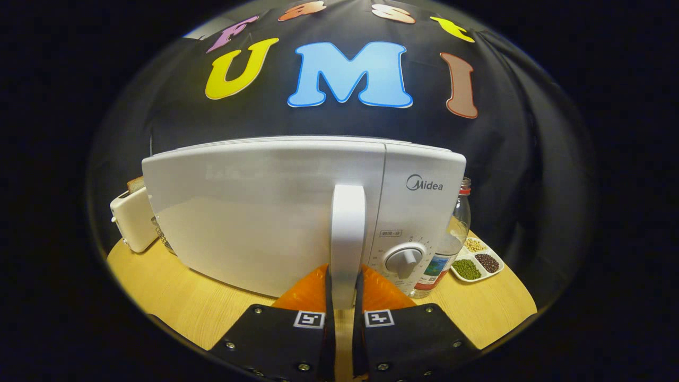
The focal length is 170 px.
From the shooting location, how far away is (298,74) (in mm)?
366

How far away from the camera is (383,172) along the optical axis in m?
0.11

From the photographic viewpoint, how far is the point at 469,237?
1.216ft

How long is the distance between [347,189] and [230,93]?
61.5 centimetres

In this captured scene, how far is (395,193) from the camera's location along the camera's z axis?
116mm

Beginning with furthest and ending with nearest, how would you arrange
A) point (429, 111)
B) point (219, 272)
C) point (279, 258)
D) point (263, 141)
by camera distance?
point (429, 111), point (219, 272), point (279, 258), point (263, 141)

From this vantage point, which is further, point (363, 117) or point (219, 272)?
point (363, 117)

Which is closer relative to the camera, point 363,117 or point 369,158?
point 369,158

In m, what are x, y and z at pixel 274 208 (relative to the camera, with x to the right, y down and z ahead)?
(-0.051, 0.009, 0.119)

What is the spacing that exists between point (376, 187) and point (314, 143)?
0.05 meters

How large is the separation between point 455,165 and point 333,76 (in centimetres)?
45.3

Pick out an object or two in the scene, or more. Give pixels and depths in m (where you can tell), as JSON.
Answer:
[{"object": "microwave", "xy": [254, 213], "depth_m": 0.121}, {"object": "wooden table", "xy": [175, 297]}]

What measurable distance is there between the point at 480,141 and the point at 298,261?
0.62 m

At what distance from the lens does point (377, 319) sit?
60mm

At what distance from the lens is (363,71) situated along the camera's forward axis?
350 millimetres

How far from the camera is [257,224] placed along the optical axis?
0.411 ft

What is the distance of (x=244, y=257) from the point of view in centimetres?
14.3

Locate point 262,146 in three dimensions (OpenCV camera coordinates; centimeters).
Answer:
(-5.4, -3.9, 10.1)
